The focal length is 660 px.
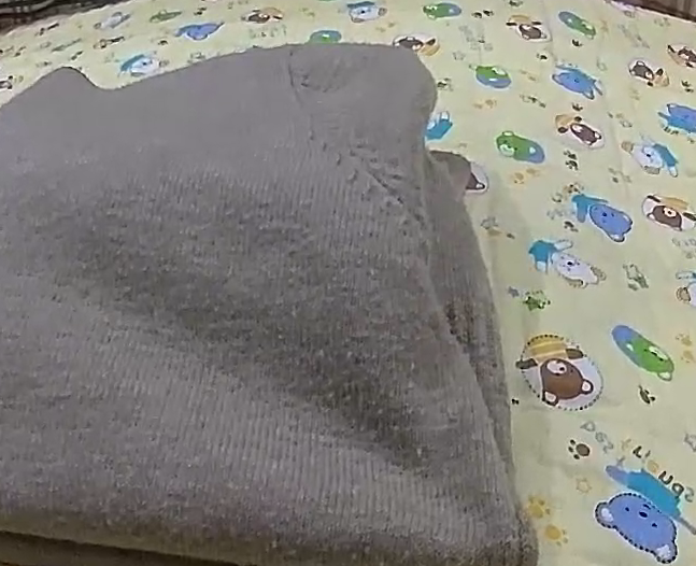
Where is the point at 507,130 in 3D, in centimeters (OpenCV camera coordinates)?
(9.0, -8.4, 35.1)

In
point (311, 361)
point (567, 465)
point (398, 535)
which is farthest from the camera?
point (567, 465)

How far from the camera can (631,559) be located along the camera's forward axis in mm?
164

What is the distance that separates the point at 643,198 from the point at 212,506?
0.283 meters

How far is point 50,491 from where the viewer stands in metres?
0.139

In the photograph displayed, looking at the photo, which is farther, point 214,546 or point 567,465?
point 567,465

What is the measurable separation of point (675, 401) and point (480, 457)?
0.110 m

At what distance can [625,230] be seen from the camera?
300mm

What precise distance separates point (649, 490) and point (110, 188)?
0.190m

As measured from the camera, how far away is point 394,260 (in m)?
0.174

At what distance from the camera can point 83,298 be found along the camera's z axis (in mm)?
174

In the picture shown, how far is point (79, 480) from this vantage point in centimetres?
14.0

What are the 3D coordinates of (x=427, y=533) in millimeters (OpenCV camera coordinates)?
(19, 52, 135)

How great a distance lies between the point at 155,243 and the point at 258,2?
36.2cm

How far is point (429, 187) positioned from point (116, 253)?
10.8cm

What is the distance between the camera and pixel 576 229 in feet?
0.964

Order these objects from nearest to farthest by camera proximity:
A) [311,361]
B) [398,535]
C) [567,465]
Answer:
[398,535], [311,361], [567,465]

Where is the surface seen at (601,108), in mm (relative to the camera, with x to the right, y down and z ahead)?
(163, -112, 383)

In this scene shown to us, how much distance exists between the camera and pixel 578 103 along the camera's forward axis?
38.1 cm

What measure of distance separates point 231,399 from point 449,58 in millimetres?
315

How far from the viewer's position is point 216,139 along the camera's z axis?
214mm

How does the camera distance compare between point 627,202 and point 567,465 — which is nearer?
point 567,465

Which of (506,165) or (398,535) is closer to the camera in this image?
(398,535)
